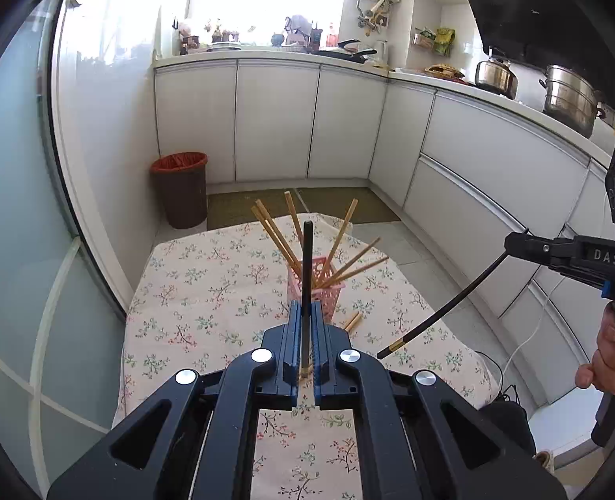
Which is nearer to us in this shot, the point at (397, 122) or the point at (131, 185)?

The point at (131, 185).

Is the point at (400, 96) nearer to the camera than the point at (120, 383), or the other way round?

The point at (120, 383).

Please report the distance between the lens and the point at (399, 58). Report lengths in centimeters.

121.3 centimetres.

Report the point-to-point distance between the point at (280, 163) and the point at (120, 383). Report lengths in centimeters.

121.9 centimetres.

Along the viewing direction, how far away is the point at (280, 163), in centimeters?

125.7 centimetres.

